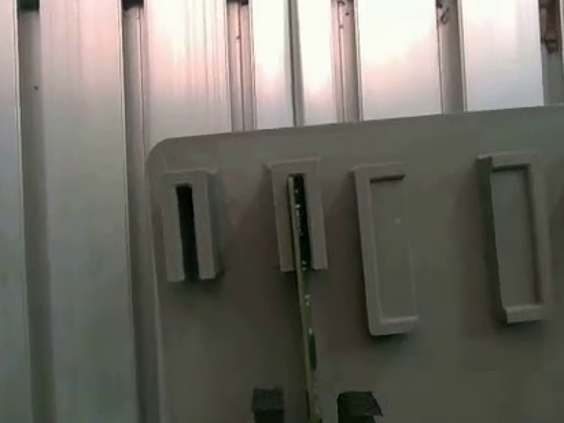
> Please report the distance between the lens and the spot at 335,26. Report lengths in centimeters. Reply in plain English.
The depth of the spot at 335,26 is 20.7 cm.
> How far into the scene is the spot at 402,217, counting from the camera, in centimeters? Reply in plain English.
The estimated depth of the spot at 402,217 from the camera is 18.9 cm.
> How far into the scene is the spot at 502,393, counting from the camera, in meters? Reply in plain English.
In camera coordinates, the spot at 502,393 has a depth of 0.197 m.
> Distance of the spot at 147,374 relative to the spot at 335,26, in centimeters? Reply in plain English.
The real-world distance between the spot at 335,26 and the spot at 147,374 is approximately 14.9 cm.
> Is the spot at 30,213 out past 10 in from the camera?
No.
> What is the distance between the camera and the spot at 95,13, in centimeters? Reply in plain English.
Relative to the camera, the spot at 95,13 sits at a depth of 20.4 cm.
